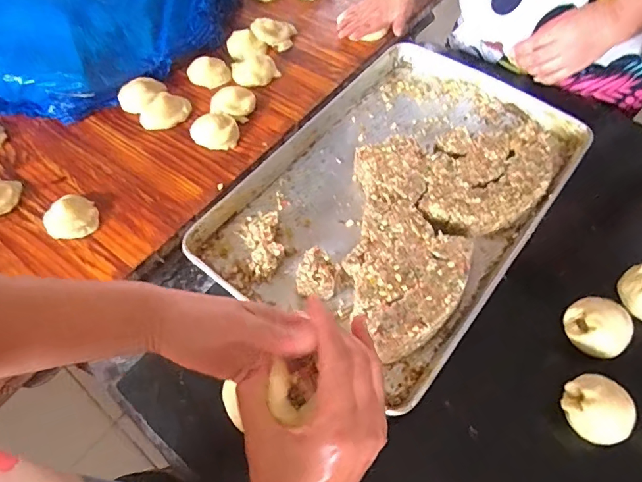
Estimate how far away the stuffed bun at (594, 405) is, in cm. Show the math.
Edge pixels: (560, 406), (636, 406)
Physical span ≈ 9.1 cm
Apparent span = 636 - 560 = 76 px
Focal length ≈ 450 px
Distance = focal length × physical span / apparent span = 450 × 9.1 / 76 = 53.9 cm
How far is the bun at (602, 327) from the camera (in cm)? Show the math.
Edge pixels: (563, 326), (634, 326)
Physical span ≈ 9.5 cm
Apparent span = 634 - 563 = 71 px
Distance = focal length × physical span / apparent span = 450 × 9.5 / 71 = 60.2 cm
